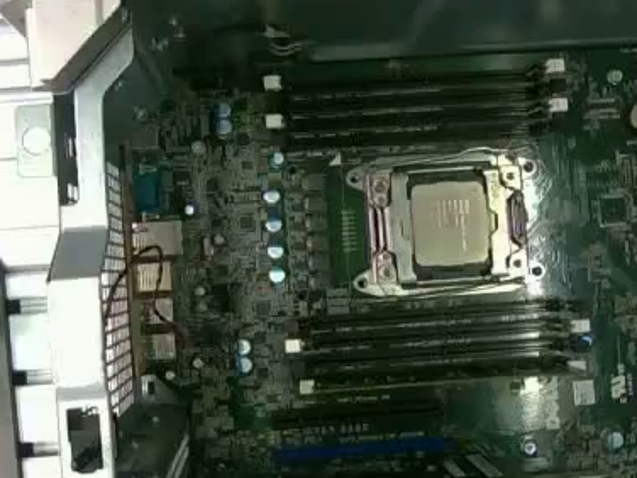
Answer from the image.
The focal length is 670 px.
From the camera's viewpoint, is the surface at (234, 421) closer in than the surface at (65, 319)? no
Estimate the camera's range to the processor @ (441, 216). 356 millimetres
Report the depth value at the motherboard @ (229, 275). 352 millimetres
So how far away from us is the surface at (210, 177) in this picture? 355 millimetres
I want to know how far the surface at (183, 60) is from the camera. 326 millimetres
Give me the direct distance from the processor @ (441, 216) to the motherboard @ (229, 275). 115 millimetres
